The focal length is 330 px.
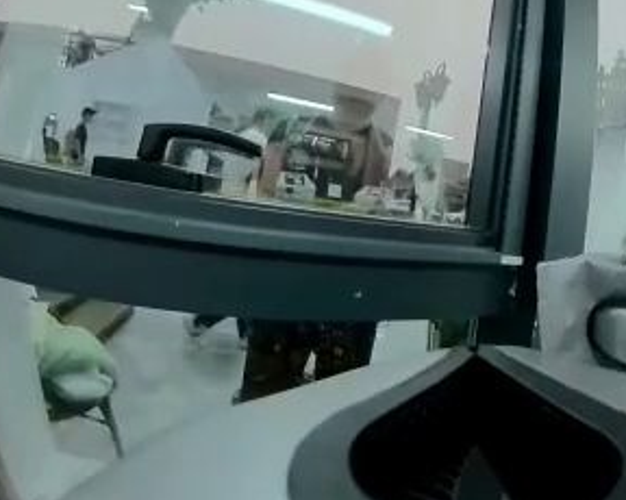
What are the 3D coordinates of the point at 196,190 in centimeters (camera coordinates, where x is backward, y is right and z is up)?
(-35.3, -11.9, 5.7)

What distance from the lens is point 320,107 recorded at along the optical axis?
1.327 ft

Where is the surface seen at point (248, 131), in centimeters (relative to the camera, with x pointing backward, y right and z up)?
(-40.2, -8.2, 13.7)

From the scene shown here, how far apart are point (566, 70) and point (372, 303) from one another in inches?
14.40

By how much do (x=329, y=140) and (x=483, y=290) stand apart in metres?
0.268

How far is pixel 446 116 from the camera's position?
16.08 inches

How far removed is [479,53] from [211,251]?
1.455ft

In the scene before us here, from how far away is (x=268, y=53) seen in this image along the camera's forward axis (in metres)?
0.392

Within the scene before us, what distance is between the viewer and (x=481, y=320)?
0.420 metres

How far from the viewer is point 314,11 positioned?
383 mm

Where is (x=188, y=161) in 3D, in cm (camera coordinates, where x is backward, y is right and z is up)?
(-36.6, -13.7, 8.8)

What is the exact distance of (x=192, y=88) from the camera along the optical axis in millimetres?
395

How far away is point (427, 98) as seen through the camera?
15.94 inches

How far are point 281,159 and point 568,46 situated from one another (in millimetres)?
392

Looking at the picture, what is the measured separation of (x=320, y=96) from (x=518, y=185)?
27.3 cm

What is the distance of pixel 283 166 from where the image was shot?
40.9 centimetres

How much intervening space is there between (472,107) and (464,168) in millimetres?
95

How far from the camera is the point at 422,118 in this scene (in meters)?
0.408
